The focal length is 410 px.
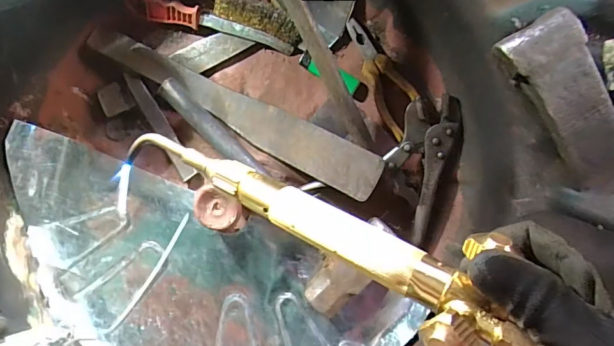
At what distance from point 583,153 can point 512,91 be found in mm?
82

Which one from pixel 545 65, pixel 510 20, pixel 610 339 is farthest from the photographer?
pixel 510 20

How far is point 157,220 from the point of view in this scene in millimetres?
543

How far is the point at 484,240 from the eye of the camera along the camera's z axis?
20.6 centimetres

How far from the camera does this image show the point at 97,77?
557mm

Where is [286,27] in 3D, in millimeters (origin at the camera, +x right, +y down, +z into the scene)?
(-25, -178, 507)

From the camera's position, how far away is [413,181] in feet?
1.765

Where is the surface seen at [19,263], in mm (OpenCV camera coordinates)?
(-367, 115, 529)

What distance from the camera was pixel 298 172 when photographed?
0.514m

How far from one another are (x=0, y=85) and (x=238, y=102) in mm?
281

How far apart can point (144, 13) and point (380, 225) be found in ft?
1.326

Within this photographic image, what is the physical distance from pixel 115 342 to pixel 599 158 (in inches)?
23.46

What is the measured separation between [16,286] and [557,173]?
62.1 cm

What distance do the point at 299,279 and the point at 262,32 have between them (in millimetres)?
321

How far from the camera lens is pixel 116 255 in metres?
0.555

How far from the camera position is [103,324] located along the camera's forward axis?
1.814ft

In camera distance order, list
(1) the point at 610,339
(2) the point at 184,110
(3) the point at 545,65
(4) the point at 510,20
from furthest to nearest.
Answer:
(2) the point at 184,110 > (4) the point at 510,20 > (3) the point at 545,65 > (1) the point at 610,339

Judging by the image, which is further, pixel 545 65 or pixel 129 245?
pixel 129 245

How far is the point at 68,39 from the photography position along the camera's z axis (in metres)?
0.530

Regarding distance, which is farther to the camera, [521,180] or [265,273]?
[265,273]

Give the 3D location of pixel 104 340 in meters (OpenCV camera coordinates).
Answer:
(-0.268, 0.222, 0.549)

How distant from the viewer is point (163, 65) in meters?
0.531

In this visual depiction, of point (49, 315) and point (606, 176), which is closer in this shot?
point (606, 176)
